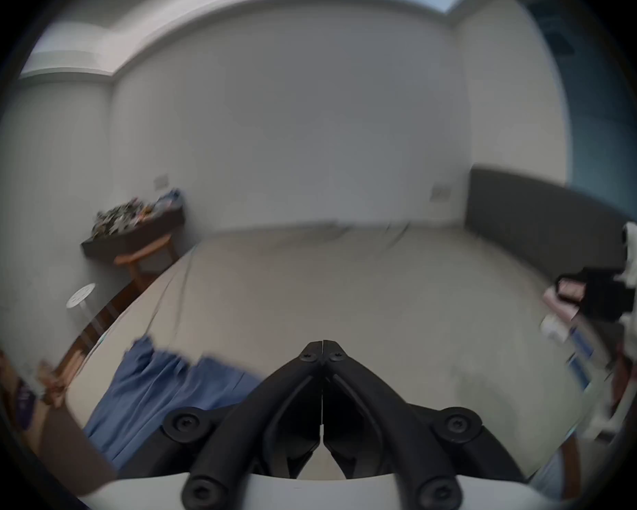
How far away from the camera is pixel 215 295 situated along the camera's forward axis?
1.896ft

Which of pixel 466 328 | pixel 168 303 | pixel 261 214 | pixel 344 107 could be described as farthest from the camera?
pixel 261 214

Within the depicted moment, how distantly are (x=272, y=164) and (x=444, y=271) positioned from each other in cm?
91.7

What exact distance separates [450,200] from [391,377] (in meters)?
1.002

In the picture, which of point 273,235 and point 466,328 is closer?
point 466,328

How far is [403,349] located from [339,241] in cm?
54.3

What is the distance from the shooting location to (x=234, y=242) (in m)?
0.935

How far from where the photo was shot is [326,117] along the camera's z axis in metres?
0.796

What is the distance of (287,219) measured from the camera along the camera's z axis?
3.475 feet

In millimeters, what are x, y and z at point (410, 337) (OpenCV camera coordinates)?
(208, 188, 387)

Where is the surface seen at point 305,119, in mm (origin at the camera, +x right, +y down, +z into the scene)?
(-61, -664, 810)

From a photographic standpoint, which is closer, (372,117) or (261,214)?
(372,117)

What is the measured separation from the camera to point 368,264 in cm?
66.0

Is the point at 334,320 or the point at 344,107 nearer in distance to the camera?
the point at 334,320

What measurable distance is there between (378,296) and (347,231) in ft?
1.490

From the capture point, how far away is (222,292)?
58.8 cm

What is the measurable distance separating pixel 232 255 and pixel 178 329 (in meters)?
0.414

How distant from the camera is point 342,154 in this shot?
0.876 meters

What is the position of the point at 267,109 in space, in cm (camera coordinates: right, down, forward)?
(-26.0, -73.8, 79.5)

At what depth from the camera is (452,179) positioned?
0.854 metres

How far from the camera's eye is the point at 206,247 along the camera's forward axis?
92.1 centimetres

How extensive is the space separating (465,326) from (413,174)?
78.6cm

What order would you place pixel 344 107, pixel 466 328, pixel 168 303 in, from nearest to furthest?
1. pixel 466 328
2. pixel 168 303
3. pixel 344 107
